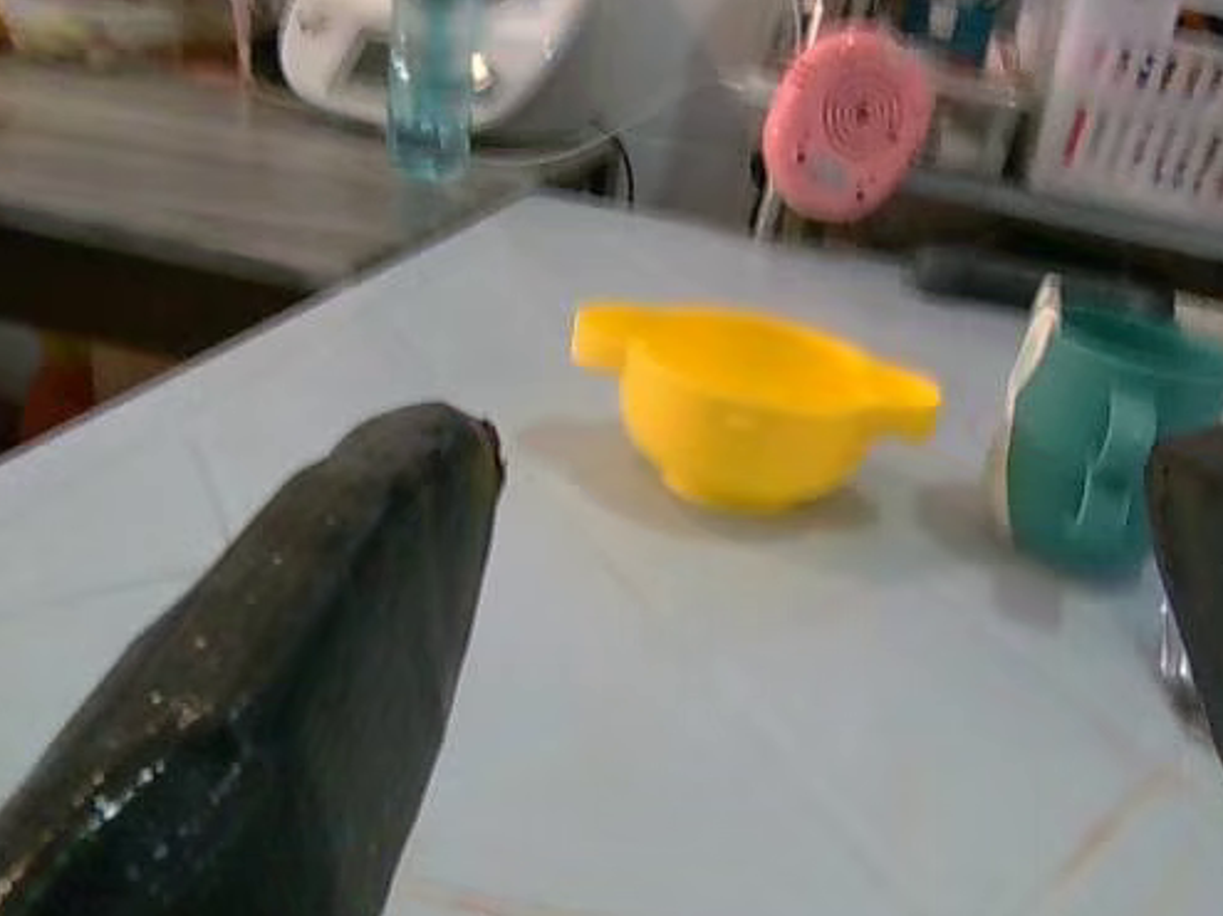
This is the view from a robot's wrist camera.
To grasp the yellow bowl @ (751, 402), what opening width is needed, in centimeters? About 11.6cm
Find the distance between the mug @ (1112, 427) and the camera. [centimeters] About 34.0cm
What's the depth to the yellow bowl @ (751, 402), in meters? About 0.341m
